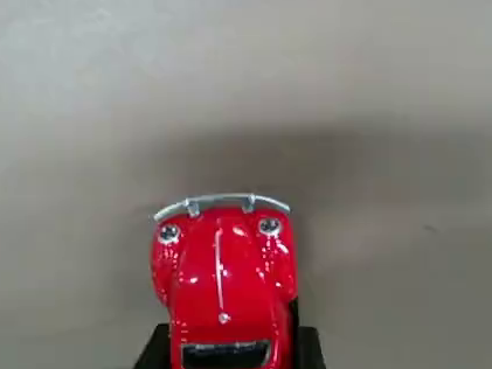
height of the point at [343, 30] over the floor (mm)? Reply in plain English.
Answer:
Its height is 0 mm.
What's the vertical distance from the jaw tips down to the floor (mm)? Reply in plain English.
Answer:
The tips are 30 mm up.
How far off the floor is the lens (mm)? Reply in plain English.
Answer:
The camera is at 170 mm.
